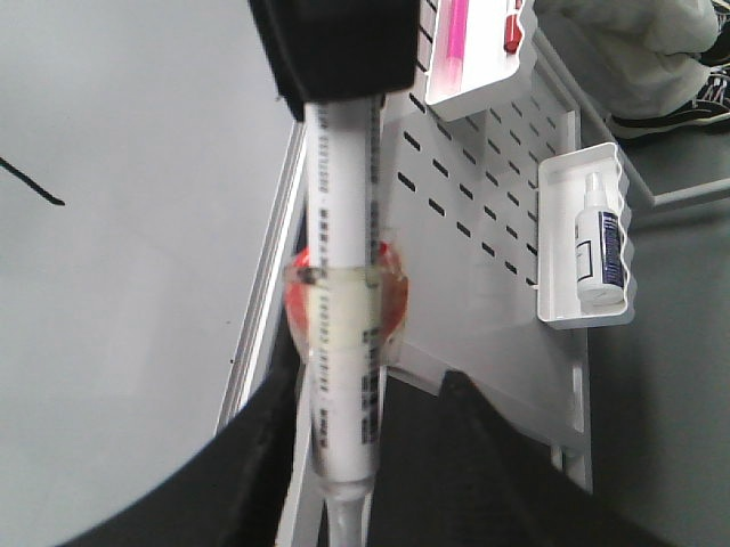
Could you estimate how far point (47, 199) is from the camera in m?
0.235

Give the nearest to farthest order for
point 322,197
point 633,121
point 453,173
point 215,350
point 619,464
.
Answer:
point 322,197 < point 215,350 < point 453,173 < point 619,464 < point 633,121

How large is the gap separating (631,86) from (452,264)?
77.1 centimetres

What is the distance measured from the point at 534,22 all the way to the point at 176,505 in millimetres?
506

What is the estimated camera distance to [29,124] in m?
0.236

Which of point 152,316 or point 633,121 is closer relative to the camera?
point 152,316

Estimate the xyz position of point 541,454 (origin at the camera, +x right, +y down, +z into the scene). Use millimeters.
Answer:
(26, 30, 83)

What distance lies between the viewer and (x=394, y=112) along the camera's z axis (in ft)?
1.481

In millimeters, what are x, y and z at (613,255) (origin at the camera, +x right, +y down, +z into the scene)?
(240, 5, 550)

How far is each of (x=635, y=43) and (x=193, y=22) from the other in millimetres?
891

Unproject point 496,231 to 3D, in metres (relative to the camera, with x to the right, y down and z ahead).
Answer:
(0.128, -0.018, 0.550)

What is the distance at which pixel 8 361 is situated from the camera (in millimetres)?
214

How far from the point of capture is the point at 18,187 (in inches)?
9.00

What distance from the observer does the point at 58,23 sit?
0.254m

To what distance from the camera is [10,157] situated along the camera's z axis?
22.8 cm

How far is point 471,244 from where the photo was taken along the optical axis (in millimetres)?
508

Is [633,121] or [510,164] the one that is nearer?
[510,164]

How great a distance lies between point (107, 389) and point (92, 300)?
38 mm

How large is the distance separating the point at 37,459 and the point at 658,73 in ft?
3.668

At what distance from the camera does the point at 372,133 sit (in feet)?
0.366

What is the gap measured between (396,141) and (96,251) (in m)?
0.259

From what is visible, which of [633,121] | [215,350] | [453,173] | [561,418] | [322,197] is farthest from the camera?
[633,121]
